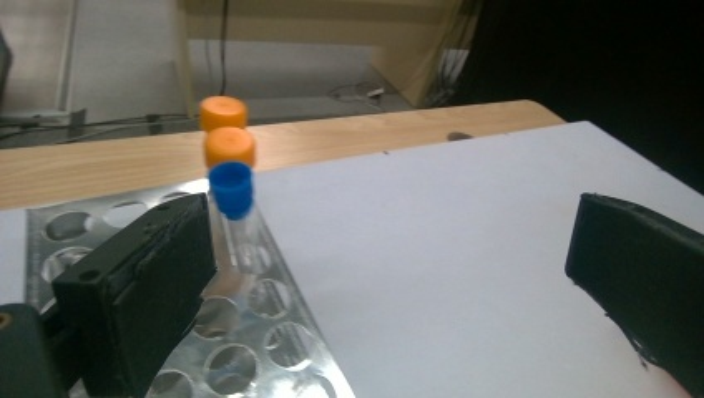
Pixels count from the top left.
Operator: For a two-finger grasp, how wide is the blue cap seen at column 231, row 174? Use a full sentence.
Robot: Side to side, the width of the blue cap seen at column 231, row 174 is about 1.4 cm.
